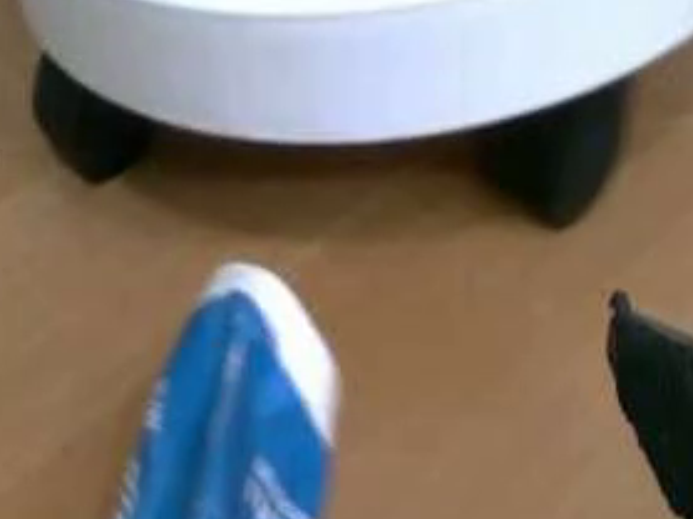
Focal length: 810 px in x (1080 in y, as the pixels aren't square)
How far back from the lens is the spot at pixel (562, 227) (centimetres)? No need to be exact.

38 cm

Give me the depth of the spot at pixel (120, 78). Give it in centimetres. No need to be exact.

34 cm

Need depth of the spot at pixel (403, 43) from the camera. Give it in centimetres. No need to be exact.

30 cm

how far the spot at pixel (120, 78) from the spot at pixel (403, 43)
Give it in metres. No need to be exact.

0.12 m

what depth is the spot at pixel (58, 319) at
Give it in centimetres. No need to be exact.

36 cm

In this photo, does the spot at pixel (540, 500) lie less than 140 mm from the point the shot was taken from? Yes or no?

no

